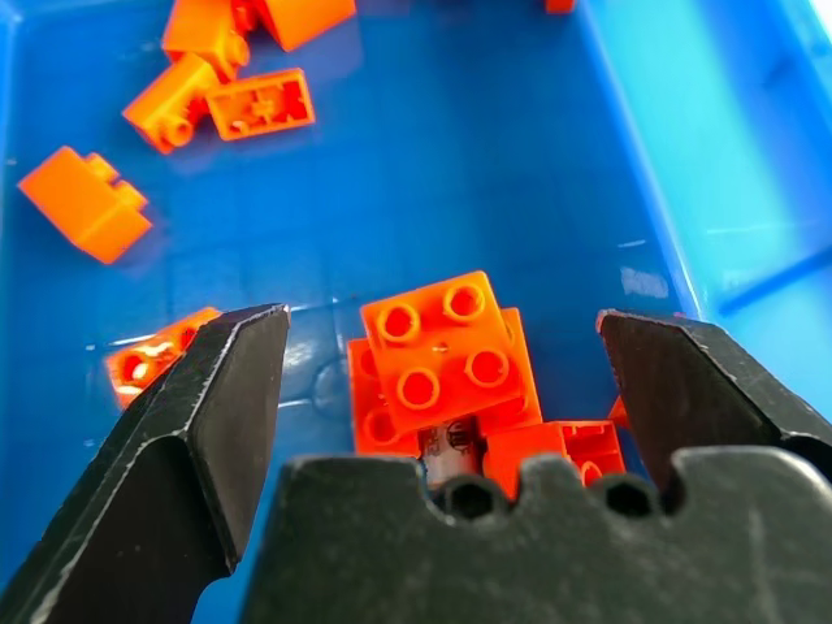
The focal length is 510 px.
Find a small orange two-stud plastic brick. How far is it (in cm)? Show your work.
Location: (94, 208)
Endpoints: (47, 159), (131, 243)
Span in pixels = sqrt((131 - 47)**2 + (243 - 159)**2) = 119 px
True span ~ 3.4 cm
Distance from the camera = focal length * true span / span in pixels = 510 * 3.4 / 119 = 14.6 cm
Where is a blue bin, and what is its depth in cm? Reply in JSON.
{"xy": [616, 155], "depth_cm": 15.6}
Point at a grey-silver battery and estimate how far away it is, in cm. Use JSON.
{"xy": [449, 445], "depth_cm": 12.2}
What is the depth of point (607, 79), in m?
0.16
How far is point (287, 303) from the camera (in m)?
0.15
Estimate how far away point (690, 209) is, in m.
0.13
